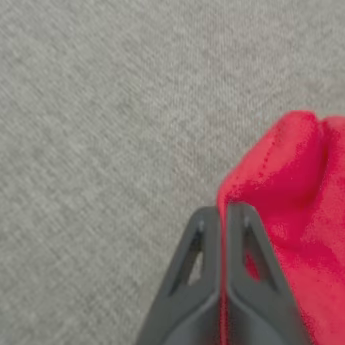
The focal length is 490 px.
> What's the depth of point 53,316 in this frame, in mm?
The depth is 112 mm.
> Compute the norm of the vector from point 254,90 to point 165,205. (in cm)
Straight line: 4.7 cm.
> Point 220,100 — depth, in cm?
It's roughly 14.3 cm from the lens.
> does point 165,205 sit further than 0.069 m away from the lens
yes
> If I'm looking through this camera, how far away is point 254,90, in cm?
Maybe 14.6 cm.
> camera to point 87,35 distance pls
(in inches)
That's 6.3 in.
